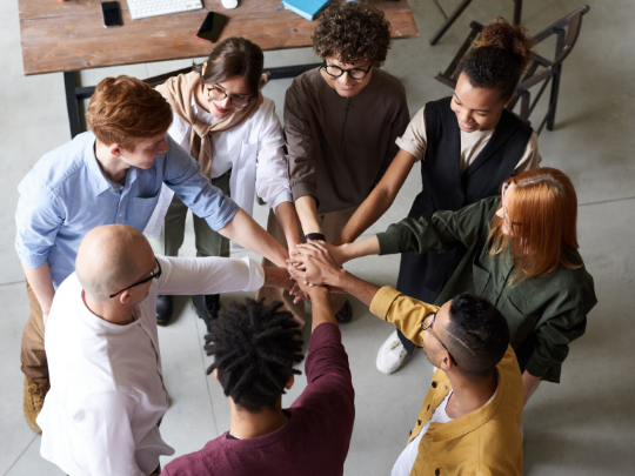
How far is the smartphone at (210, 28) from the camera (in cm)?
315.2
